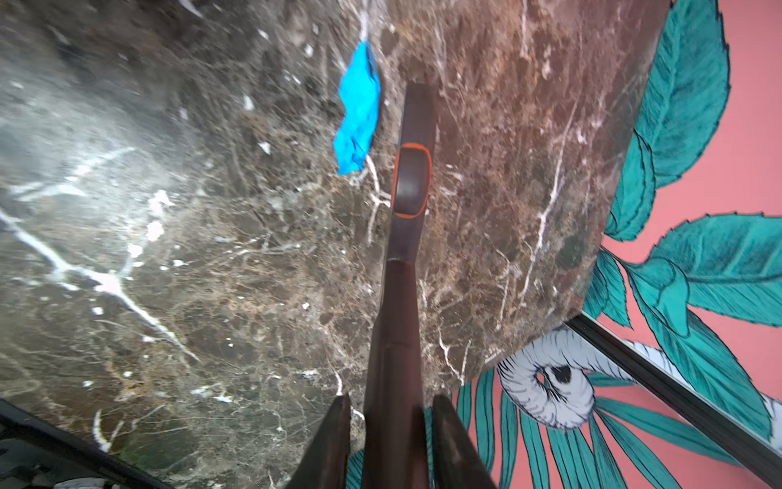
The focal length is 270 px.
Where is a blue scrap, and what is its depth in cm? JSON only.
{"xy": [359, 89], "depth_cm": 21.4}
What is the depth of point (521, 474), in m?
0.454
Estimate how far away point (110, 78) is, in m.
0.160
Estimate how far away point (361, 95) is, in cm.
21.7
